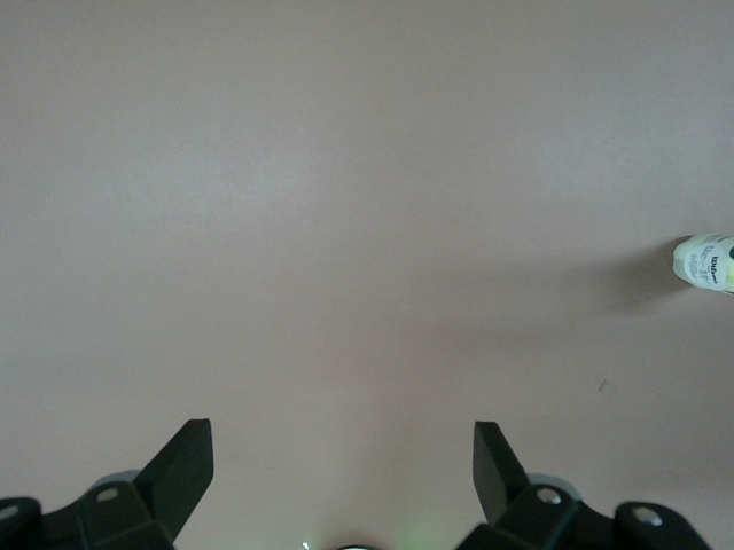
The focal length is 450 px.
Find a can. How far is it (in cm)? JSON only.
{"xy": [707, 260], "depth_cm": 55.6}
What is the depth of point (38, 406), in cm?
67.8
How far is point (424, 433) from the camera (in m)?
0.674
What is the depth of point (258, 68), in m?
0.604
